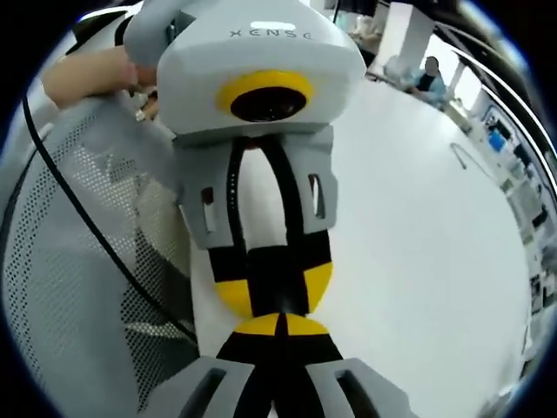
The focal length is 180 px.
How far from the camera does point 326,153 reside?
9.4 cm

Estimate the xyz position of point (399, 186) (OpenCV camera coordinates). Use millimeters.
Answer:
(167, -52, 214)

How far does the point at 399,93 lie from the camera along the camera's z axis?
49.3 cm

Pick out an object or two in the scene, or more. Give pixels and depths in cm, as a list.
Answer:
- remote (278, 279): 12.7 cm

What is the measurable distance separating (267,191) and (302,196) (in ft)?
0.319

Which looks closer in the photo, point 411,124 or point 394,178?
point 394,178

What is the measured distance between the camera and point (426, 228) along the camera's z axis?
18.6 cm

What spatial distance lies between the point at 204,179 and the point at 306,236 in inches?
2.52

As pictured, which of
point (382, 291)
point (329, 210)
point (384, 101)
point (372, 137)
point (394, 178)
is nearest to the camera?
point (329, 210)

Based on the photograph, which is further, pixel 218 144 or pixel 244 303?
pixel 244 303

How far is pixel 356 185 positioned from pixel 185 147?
0.190 m

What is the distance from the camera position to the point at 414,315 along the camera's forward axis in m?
0.136

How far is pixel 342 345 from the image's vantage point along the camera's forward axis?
12.5cm

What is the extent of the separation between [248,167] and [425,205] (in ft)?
0.820

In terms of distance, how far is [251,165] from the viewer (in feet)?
0.677

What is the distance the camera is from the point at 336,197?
0.102 metres

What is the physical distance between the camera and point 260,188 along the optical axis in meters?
0.191

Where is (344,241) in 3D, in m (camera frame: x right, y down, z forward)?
(0.063, 0.017, 0.170)
